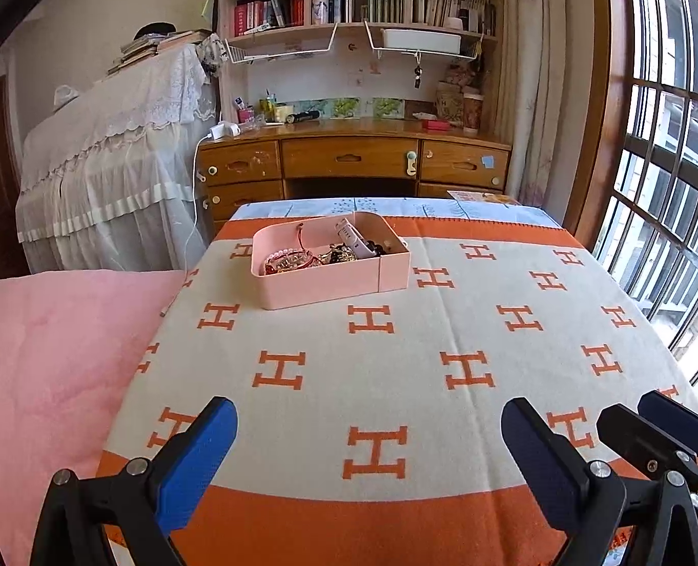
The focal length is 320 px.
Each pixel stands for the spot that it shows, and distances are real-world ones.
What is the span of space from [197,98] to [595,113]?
4.834ft

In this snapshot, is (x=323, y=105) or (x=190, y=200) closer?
(x=190, y=200)

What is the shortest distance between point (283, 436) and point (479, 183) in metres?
1.11

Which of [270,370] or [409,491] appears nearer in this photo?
[409,491]

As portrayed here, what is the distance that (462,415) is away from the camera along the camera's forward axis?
0.759 ft

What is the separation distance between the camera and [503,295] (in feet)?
1.18

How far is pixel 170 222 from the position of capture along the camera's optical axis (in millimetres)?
1139

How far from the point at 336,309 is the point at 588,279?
15.26 inches

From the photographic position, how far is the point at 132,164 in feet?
3.29

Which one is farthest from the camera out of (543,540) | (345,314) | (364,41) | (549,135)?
(364,41)

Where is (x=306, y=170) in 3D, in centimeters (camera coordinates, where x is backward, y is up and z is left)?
(-111.3, 42.0, 15.9)

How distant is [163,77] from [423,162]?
1168 mm

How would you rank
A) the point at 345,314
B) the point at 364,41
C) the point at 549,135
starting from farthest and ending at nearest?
the point at 364,41, the point at 549,135, the point at 345,314

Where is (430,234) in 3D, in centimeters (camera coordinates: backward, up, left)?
(-48.9, 7.9, -12.9)

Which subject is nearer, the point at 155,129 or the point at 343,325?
the point at 343,325

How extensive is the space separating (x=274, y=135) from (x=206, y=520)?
1144mm

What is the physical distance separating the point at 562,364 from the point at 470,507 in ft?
0.60

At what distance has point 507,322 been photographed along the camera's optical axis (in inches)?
12.60

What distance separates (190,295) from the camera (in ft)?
1.25

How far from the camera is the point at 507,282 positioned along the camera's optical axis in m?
0.38

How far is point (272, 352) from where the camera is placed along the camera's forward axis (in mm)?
298

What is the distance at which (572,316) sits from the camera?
0.32m

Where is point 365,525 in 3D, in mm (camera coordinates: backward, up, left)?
(-164, -160, -9)
